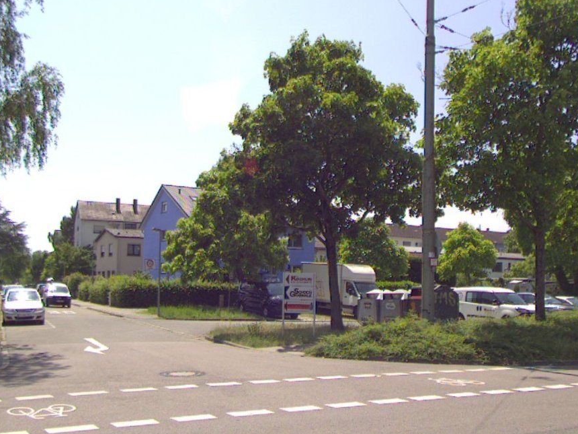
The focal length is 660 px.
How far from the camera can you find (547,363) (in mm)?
13665

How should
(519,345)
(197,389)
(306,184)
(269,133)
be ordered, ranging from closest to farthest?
(197,389) → (519,345) → (269,133) → (306,184)

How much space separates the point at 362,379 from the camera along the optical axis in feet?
34.1

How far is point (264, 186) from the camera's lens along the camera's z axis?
21.6 metres

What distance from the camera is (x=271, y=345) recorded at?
1682 cm

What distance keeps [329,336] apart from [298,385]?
650 cm

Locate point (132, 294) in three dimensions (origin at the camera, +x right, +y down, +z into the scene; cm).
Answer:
(-1091, 516, 4546)

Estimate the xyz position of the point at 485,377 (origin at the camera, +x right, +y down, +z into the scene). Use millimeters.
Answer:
(3217, 2529, 10776)

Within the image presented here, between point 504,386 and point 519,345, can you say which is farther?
point 519,345

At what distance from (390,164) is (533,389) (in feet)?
49.4

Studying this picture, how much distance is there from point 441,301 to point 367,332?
35.1ft

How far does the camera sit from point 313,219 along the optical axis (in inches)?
1039

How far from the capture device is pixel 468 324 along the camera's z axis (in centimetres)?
1575

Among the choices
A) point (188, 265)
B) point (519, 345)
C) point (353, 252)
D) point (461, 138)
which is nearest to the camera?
point (519, 345)

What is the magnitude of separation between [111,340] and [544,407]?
12.2m

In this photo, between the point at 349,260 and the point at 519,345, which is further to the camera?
the point at 349,260

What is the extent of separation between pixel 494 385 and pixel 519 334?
241 inches

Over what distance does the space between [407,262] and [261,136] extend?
1492 inches

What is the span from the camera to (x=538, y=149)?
18.4 meters

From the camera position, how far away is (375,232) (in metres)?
46.9

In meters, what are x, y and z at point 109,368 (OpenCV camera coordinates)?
(-3.16, 2.55, 11.34)

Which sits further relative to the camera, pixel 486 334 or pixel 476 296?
pixel 476 296

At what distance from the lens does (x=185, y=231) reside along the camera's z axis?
41101 mm
